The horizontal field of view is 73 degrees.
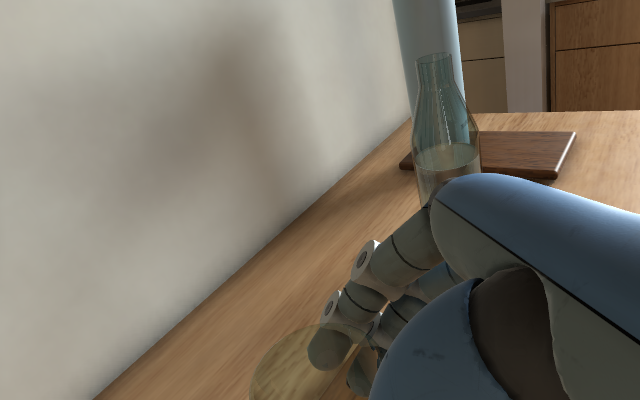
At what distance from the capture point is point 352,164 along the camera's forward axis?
2.720ft

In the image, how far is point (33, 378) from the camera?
1.425 ft

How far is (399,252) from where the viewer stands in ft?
0.720

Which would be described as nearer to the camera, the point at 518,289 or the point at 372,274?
the point at 518,289

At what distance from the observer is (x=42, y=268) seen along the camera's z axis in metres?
0.431

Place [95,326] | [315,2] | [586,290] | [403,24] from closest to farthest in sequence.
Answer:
1. [586,290]
2. [95,326]
3. [403,24]
4. [315,2]

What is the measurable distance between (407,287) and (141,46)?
16.12 inches

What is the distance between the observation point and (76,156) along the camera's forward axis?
0.445 metres

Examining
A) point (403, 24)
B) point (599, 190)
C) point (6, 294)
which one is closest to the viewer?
point (6, 294)

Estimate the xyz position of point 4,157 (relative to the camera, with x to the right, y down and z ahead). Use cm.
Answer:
(-28.7, -3.9, 39.7)

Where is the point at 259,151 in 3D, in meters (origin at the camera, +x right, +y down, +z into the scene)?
(-0.089, -0.071, 0.640)

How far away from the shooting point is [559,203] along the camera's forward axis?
0.120 meters

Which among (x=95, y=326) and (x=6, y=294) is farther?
(x=95, y=326)

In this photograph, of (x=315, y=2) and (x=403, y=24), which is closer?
(x=403, y=24)

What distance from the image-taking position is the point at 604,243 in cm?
9.5

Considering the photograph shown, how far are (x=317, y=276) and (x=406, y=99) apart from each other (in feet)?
1.801

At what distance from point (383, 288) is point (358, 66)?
64.0 centimetres

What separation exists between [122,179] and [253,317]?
0.220 meters

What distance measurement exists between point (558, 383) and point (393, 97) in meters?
0.870

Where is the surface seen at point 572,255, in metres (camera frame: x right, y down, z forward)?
(0.057, 0.013, 0.099)

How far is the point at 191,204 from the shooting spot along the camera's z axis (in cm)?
55.8

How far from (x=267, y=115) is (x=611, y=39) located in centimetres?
168.0

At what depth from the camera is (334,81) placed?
760mm
